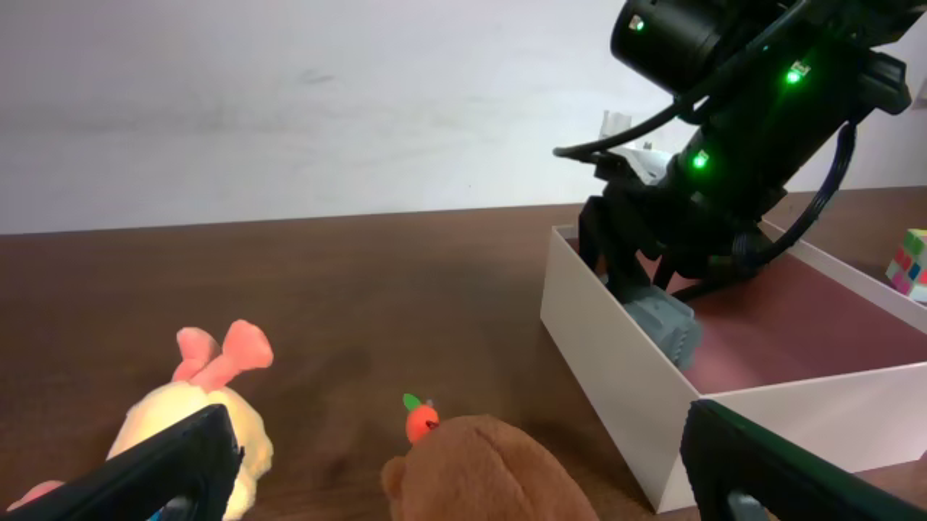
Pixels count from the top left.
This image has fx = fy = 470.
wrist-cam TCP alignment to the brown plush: 1 cm to the right, then 9 cm down.
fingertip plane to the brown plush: 6 cm.
